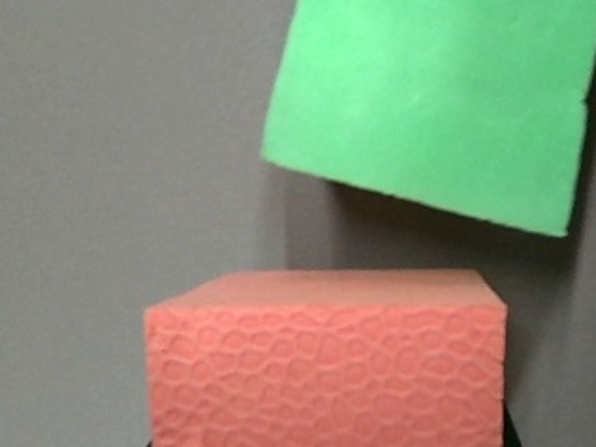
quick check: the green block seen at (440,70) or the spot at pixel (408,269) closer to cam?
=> The green block seen at (440,70).
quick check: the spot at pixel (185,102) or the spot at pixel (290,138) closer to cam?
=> The spot at pixel (290,138).
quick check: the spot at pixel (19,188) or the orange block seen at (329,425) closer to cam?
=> The orange block seen at (329,425).
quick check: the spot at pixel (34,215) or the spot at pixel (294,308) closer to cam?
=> The spot at pixel (294,308).
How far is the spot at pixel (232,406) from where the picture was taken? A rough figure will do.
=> 13 cm.
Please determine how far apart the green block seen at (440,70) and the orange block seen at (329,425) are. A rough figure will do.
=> 7 cm.
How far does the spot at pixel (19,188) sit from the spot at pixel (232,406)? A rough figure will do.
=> 12 cm.
